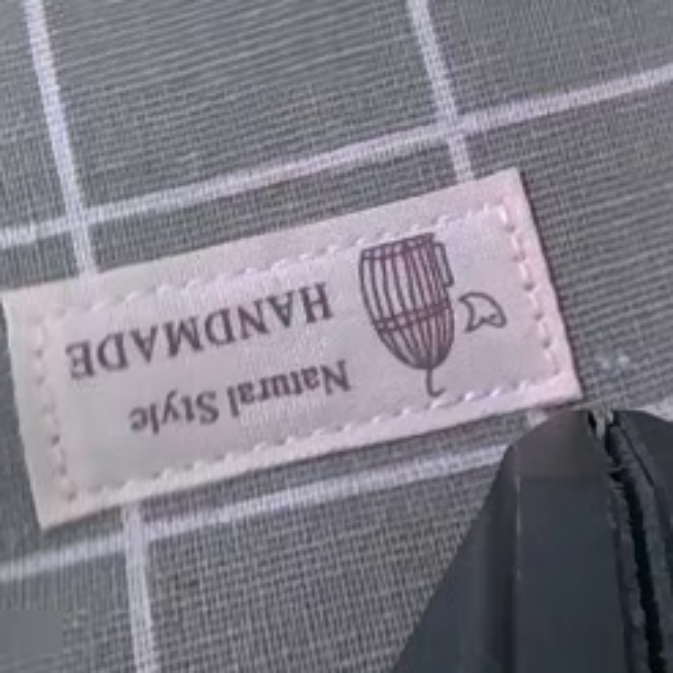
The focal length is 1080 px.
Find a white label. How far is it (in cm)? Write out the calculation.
Pixel: (283, 343)
Opposite edges: (17, 411), (551, 281)
Apparent size = sqrt((551 - 17)^2 + (411 - 281)^2) = 550 px
Actual size ≈ 5.3 cm
Distance from the camera = focal length * actual size / apparent size = 1080 * 5.3 / 550 = 10.4 cm
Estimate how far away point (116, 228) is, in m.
0.11
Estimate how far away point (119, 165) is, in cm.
11.3
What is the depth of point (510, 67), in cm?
11.2
